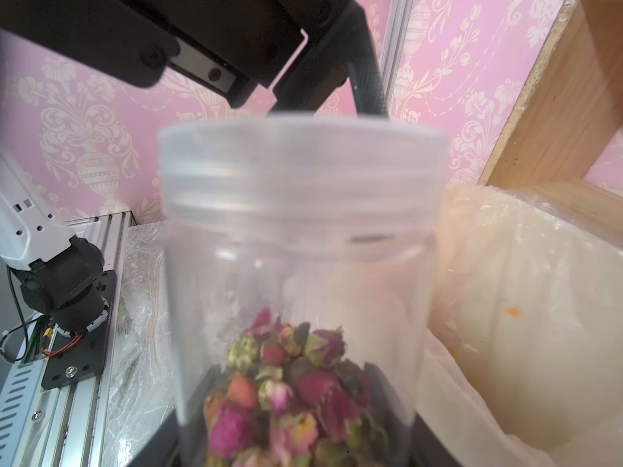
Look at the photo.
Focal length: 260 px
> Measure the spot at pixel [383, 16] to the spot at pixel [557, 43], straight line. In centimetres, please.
50.5
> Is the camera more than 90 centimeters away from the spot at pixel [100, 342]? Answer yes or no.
No.
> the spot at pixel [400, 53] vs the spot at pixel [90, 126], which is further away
spot at pixel [400, 53]
